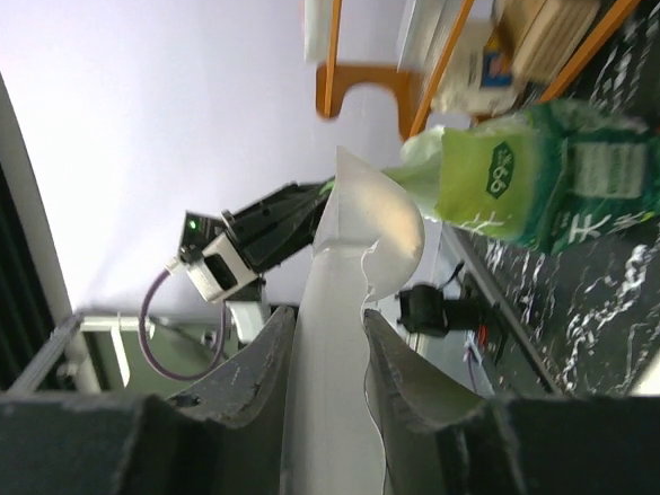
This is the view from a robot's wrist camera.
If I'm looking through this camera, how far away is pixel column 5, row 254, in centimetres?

About 244.3 centimetres.

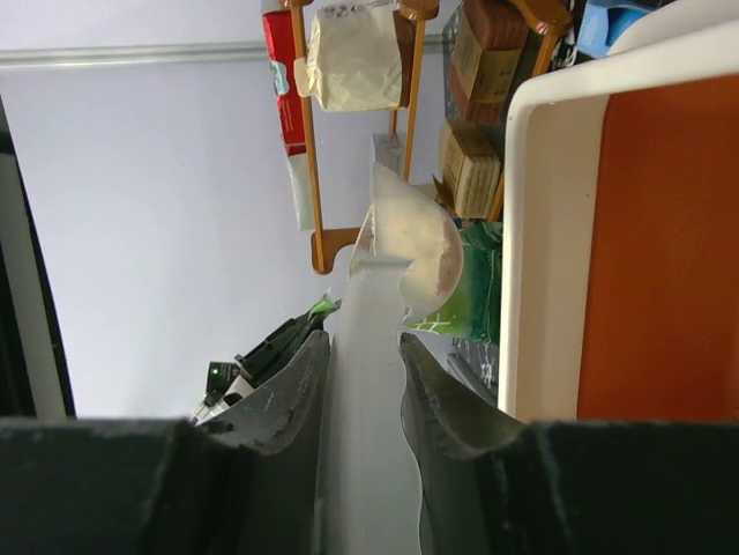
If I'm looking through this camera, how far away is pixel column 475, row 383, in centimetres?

About 92.2 centimetres.

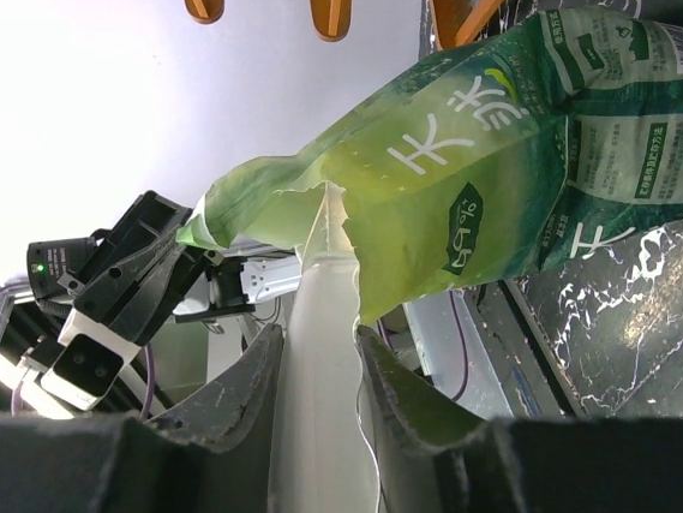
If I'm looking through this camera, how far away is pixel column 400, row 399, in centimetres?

About 8.4 centimetres.

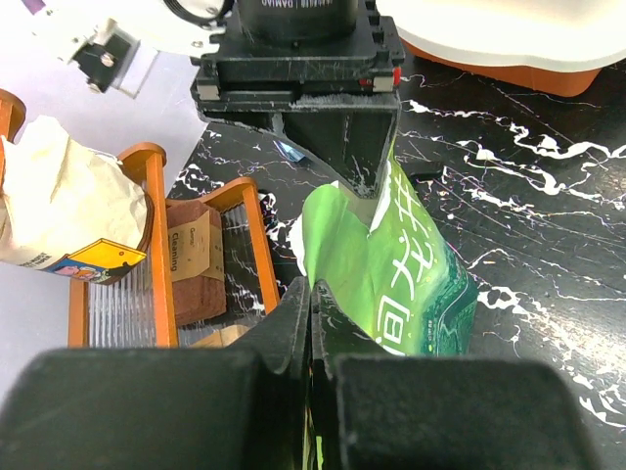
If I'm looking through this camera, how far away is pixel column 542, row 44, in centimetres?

About 31.8 centimetres.

